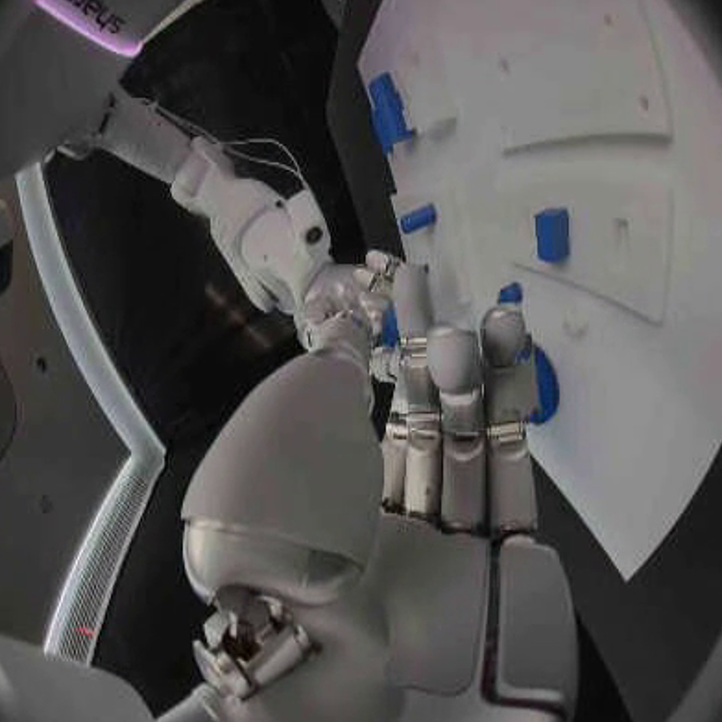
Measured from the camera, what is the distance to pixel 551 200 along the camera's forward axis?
0.11 metres

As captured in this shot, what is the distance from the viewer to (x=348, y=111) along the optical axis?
15.72 inches

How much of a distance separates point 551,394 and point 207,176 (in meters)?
0.53

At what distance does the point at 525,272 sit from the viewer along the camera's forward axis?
15.9cm

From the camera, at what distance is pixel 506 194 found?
145 millimetres

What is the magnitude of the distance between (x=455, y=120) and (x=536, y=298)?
13.0 centimetres

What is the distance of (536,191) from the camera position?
118 millimetres

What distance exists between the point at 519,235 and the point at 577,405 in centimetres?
10.8

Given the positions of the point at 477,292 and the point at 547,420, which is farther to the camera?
the point at 477,292

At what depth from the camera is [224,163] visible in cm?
34.8

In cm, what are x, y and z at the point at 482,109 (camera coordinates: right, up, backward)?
(8.4, 13.8, -12.6)

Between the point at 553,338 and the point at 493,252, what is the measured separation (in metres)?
0.08

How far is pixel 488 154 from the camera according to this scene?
14.5 cm

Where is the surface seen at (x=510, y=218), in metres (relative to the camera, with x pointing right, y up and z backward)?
(0.109, 0.083, -0.151)

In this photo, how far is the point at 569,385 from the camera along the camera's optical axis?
14.5cm

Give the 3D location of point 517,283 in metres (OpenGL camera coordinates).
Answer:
(0.124, 0.049, -0.171)

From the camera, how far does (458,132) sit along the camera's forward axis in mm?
162

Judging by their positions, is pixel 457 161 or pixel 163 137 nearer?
pixel 457 161

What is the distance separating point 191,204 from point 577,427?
0.57m

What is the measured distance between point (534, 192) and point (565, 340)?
0.08m
